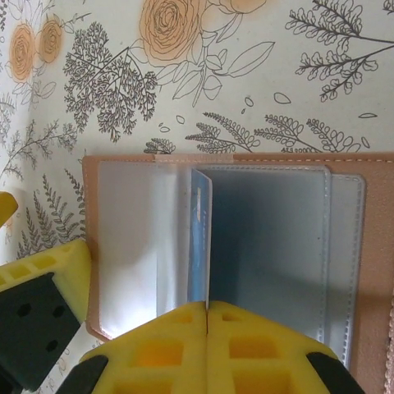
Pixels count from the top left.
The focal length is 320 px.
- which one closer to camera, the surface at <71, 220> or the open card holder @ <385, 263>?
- the open card holder @ <385, 263>
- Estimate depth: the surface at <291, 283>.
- around 0.110 metres
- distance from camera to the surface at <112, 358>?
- around 0.063 metres
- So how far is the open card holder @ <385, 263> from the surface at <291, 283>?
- around 0.031 metres
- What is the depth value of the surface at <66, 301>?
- around 0.152 metres
